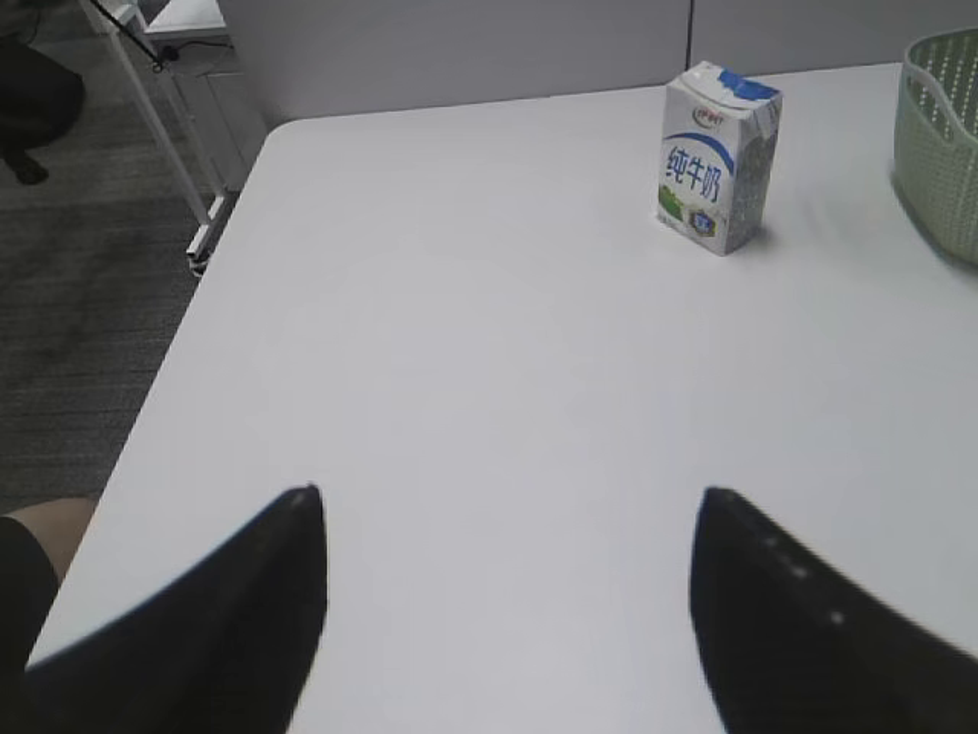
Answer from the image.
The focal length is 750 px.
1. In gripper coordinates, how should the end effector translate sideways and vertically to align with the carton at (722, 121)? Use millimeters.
right by 127 mm and up by 36 mm
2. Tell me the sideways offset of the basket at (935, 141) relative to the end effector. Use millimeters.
right by 253 mm
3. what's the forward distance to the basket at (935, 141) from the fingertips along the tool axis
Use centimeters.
35.1 cm
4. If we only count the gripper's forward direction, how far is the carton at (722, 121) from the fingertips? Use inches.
13.5 in
